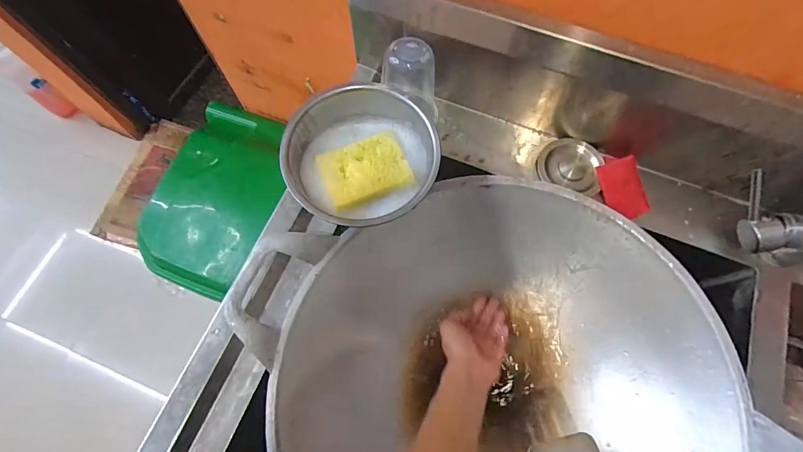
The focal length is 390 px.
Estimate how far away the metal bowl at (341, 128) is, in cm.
48.3
